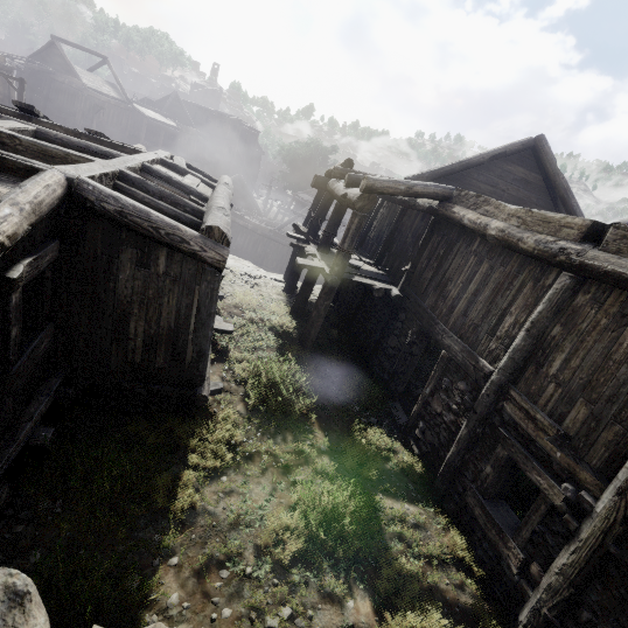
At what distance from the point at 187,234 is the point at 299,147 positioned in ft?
193

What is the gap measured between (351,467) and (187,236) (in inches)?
200

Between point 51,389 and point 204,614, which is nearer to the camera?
point 204,614

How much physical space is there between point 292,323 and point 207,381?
5.33 meters

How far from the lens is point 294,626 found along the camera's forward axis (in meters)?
4.42

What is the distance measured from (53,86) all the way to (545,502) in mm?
48721

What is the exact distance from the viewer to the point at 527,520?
17.4ft

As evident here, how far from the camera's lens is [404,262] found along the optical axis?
11.1m

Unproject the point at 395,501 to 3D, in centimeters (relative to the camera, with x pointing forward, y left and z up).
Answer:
(673, -148, -340)

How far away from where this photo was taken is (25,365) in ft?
15.9

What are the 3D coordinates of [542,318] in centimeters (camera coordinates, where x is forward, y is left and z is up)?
(592, -370, -7)

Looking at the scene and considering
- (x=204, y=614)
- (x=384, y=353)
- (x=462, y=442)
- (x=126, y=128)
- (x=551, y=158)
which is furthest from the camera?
(x=126, y=128)

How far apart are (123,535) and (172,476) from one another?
99 cm

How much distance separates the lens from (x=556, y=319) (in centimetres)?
581

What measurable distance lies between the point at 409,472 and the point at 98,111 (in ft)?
134

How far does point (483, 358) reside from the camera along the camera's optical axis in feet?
23.1

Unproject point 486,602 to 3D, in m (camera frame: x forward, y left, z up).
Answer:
(5.43, -2.56, -4.28)

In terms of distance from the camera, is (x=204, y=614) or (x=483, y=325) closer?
(x=204, y=614)

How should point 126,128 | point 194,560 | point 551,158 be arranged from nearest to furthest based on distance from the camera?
point 194,560 → point 551,158 → point 126,128

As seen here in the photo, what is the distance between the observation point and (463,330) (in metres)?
7.81

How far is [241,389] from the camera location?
331 inches

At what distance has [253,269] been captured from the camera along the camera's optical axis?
17.4 metres

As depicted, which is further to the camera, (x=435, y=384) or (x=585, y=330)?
(x=435, y=384)
